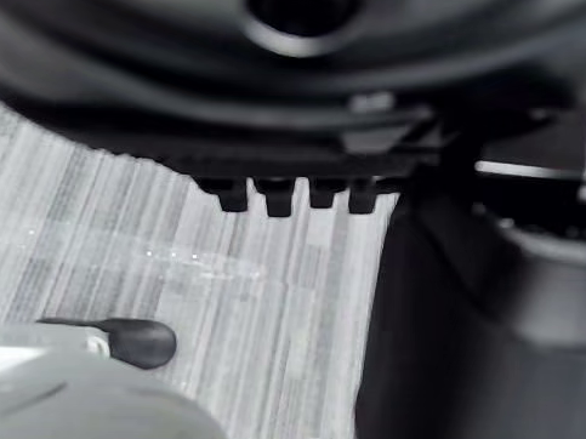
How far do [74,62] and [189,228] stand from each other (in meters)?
0.57

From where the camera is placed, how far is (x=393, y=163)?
0.05 m

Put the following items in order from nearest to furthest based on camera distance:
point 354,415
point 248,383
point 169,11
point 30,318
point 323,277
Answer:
point 169,11
point 354,415
point 30,318
point 248,383
point 323,277

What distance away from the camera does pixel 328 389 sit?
0.63 metres

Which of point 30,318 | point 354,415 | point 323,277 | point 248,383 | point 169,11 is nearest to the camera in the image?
point 169,11

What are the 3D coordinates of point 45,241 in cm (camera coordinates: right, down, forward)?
(-35.4, 3.3, 53.0)

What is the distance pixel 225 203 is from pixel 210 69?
0.06 metres

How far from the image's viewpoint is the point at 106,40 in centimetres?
4.0

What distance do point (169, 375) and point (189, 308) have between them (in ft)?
0.33

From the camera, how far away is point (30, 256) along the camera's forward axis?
0.52 metres

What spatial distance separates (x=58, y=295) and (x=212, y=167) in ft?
1.89

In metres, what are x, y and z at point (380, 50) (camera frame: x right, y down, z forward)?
(0.010, -0.018, 0.039)

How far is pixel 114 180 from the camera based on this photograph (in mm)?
569

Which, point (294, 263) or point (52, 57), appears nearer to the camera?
point (52, 57)

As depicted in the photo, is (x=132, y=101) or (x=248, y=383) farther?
(x=248, y=383)

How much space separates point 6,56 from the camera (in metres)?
0.04

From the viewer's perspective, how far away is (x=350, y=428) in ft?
2.06

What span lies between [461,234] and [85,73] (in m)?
0.05

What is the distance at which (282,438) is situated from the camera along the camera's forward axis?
59.2cm

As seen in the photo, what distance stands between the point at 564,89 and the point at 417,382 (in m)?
0.04

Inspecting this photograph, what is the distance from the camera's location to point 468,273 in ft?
0.14

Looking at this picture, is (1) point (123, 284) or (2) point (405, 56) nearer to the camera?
(2) point (405, 56)

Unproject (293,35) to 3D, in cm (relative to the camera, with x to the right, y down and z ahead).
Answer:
(0.0, -2.0, 4.0)
